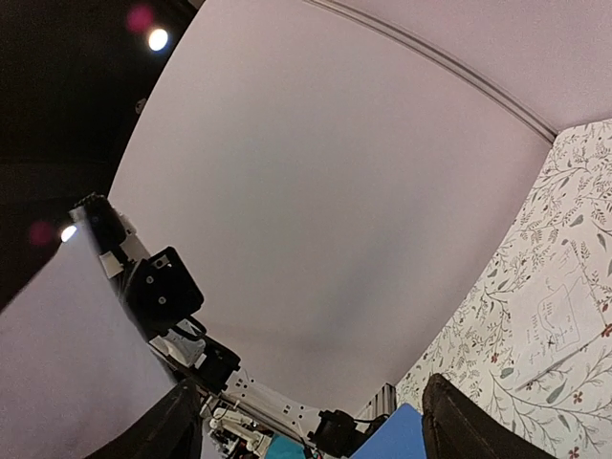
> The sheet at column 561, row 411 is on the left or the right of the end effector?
Relative to my fingers, the sheet at column 561, row 411 is on my right.
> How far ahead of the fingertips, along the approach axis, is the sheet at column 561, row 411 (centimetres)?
Depth-wise, along the approach, the sheet at column 561, row 411 lies in front of the fingers by 6.9 centimetres.
